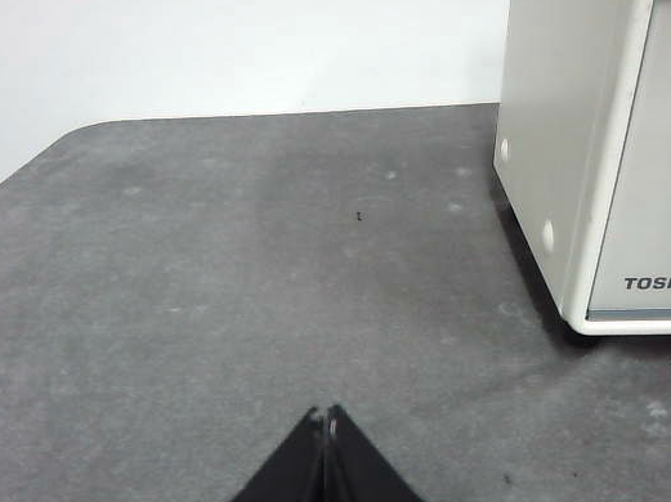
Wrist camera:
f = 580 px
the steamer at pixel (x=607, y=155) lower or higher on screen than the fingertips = higher
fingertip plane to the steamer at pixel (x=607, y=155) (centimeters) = 14.3
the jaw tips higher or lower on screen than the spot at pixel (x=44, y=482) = higher
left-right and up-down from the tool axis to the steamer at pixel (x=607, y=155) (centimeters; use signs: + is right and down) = (11.6, -3.6)
